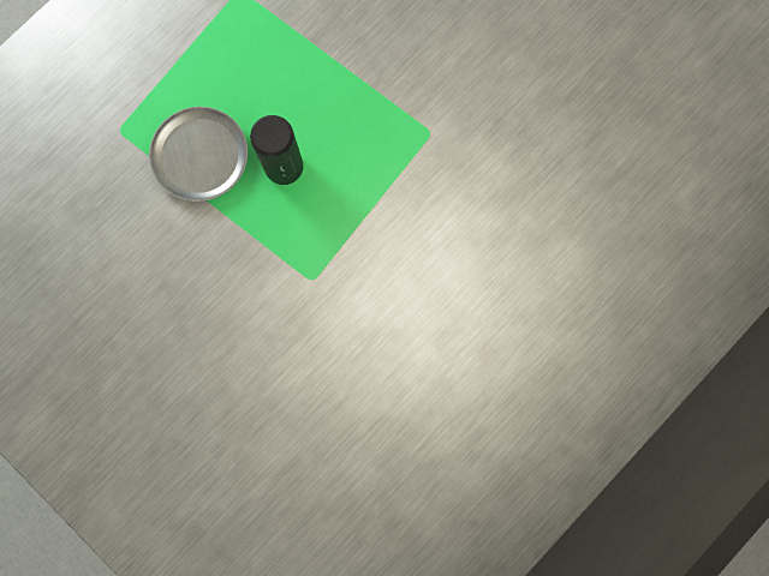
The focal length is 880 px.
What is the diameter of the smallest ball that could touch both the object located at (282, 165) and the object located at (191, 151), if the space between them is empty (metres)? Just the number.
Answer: 0.023
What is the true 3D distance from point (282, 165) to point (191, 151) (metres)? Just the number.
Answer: 0.168
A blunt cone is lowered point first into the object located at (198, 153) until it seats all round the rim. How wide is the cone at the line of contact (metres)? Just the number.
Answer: 0.130
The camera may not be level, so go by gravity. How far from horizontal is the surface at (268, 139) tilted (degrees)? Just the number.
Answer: 0
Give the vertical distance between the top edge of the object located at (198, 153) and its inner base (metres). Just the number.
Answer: 0.009
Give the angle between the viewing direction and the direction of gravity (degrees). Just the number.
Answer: 9
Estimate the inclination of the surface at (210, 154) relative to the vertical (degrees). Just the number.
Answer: 90
